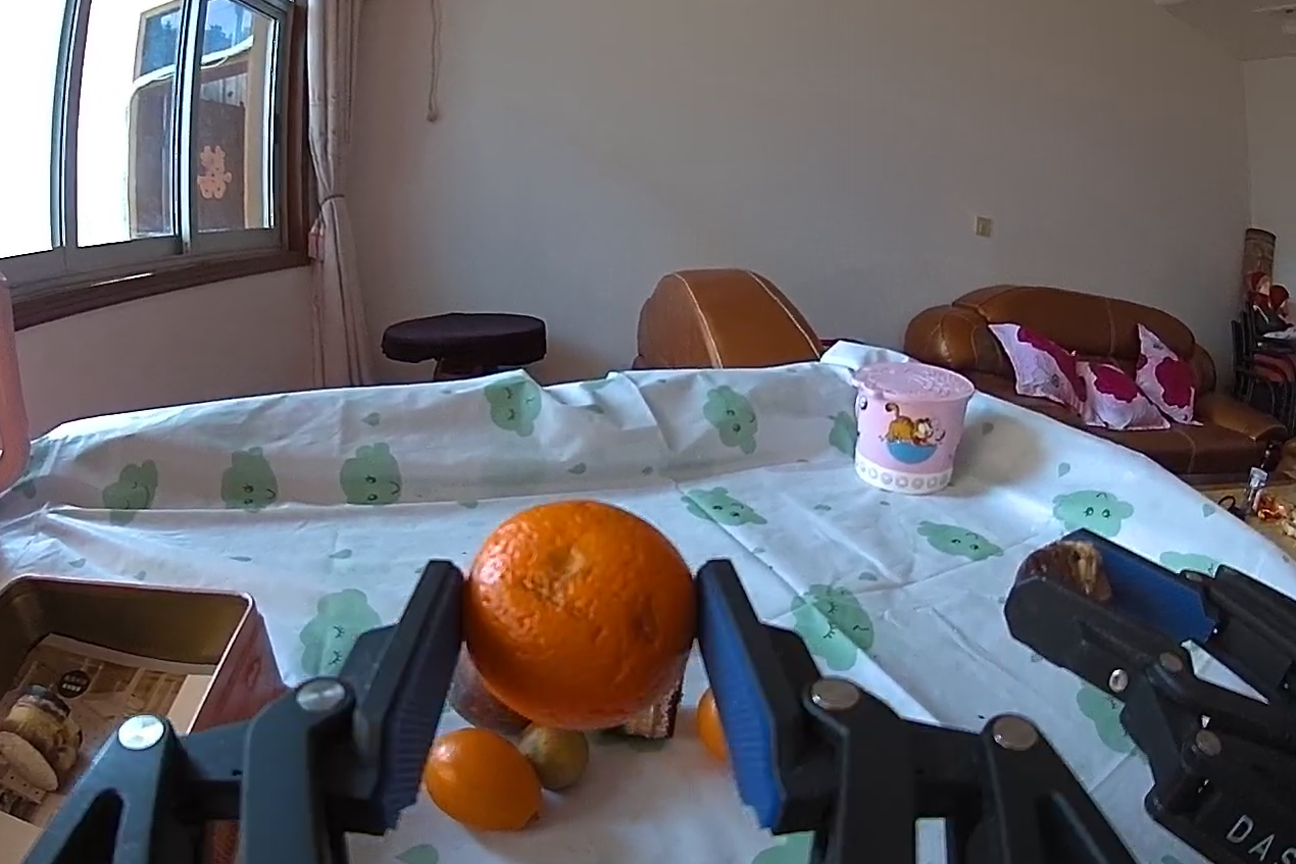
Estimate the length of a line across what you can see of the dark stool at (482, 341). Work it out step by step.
True span ≈ 56.1 cm
Opposite edges: (384, 353), (545, 335)
Span in the image = sqrt((545 - 384)^2 + (353 - 335)^2) = 162 px
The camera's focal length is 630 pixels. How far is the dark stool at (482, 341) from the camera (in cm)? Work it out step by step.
Distance from the camera = focal length * true span / span in the image = 630 * 56.1 / 162 = 218.2 cm
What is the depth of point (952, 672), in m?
0.236
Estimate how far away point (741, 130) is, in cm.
231.4
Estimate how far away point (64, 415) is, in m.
1.038
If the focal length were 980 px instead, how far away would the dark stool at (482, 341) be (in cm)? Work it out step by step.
Distance from the camera = focal length * true span / span in the image = 980 * 56.1 / 162 = 339.4 cm
